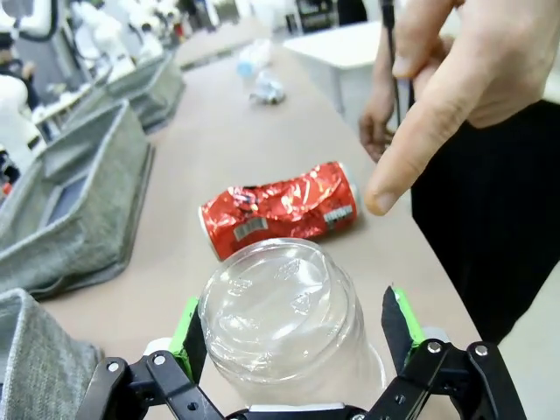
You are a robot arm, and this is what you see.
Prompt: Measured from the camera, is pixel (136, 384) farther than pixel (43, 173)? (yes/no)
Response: no

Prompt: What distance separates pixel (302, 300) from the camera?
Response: 12.1cm

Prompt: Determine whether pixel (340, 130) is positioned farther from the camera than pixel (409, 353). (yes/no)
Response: yes

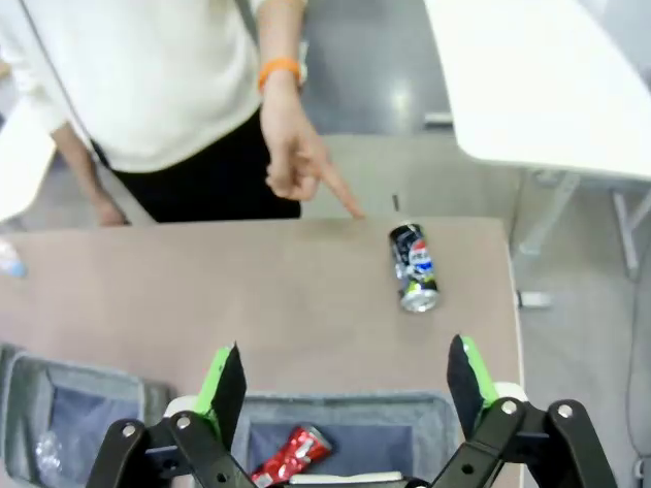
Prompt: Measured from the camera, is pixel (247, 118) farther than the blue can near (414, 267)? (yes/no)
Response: yes

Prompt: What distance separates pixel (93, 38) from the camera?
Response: 38.1cm

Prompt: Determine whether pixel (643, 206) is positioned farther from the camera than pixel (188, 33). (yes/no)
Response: yes

